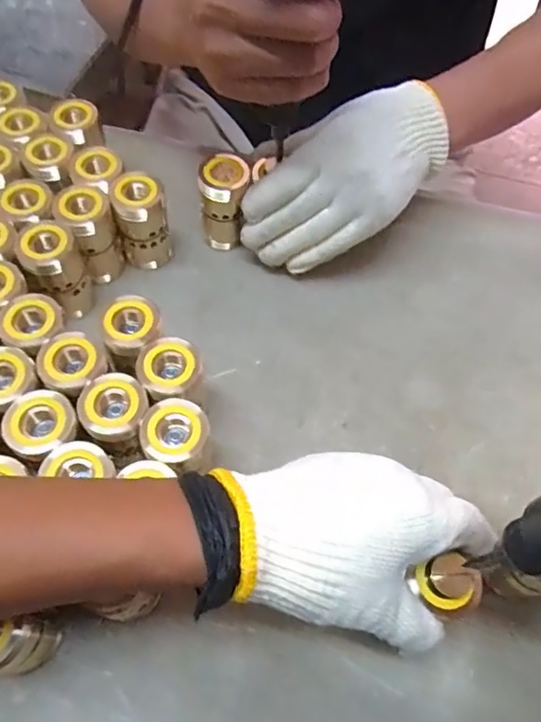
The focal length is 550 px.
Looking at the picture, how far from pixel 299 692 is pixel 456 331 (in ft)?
0.948

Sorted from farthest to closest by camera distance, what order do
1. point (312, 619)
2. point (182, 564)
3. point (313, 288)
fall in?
1. point (313, 288)
2. point (312, 619)
3. point (182, 564)

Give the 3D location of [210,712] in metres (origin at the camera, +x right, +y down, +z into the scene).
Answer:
(-0.035, 0.205, 0.319)

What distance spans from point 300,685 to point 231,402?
0.189 m

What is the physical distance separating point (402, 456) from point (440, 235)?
0.217 m

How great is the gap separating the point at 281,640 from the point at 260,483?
5.52 inches

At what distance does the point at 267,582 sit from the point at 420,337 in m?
0.275

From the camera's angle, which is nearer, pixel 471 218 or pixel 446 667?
pixel 446 667

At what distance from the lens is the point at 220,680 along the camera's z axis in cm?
32.7

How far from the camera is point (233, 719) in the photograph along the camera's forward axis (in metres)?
0.318

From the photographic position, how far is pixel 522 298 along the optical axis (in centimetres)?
47.3

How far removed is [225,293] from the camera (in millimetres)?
459

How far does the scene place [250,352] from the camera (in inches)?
17.03

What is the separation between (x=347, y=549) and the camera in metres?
0.240

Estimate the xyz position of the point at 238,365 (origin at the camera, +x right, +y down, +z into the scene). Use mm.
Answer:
(-25, 4, 425)

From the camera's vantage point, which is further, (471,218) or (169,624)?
(471,218)

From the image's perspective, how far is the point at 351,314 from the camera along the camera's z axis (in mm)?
455

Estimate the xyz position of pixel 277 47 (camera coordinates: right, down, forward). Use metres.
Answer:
(0.004, -0.173, 0.303)

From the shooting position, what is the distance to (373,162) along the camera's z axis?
0.393 m

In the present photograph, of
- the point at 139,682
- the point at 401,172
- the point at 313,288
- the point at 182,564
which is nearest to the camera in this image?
the point at 182,564

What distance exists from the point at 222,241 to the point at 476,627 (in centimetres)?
35.0

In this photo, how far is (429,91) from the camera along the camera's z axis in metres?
0.418

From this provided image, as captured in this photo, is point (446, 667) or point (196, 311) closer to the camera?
point (446, 667)
